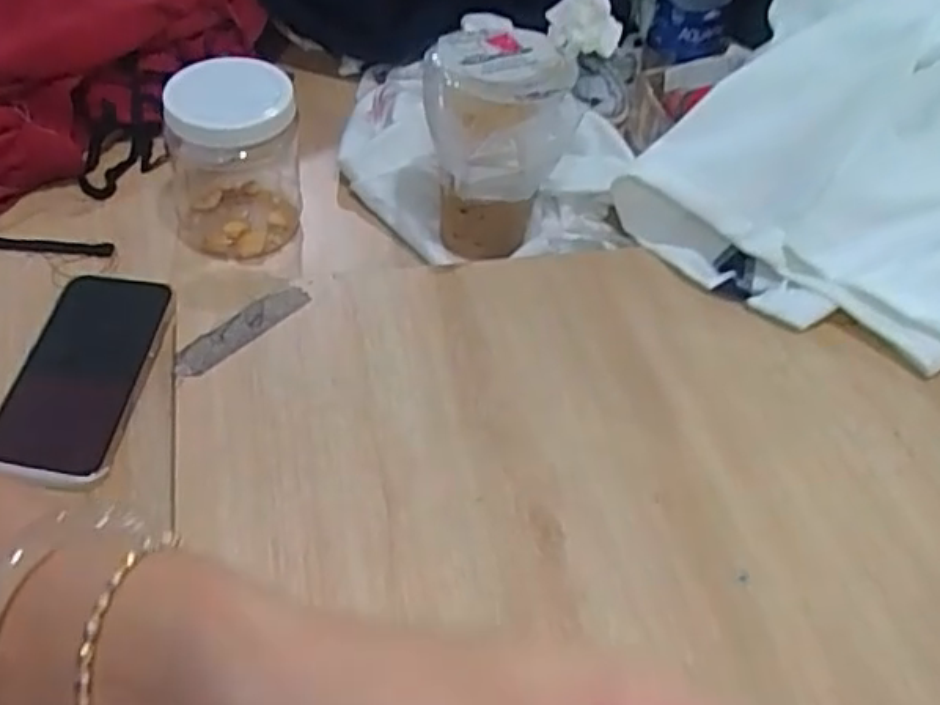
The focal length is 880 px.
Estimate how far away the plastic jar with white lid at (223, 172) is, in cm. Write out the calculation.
Endpoints: (227, 57), (236, 261)
True size ≈ 15.7 cm
Size in pixels = √((236 - 227)² + (261 - 57)²) = 204 px
Distance from the camera = focal length · true size / size in pixels = 880 · 15.7 / 204 = 67.7 cm
